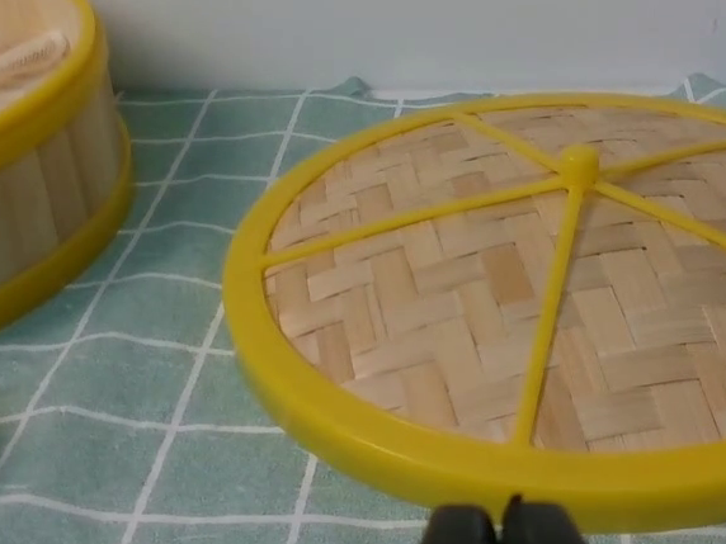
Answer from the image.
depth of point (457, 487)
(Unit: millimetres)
322
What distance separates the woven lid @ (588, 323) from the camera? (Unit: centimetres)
36.5
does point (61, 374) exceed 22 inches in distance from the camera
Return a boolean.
false
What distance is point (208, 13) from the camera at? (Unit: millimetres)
589
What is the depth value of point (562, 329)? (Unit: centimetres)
36.4
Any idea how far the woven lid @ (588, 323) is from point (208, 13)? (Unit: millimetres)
306
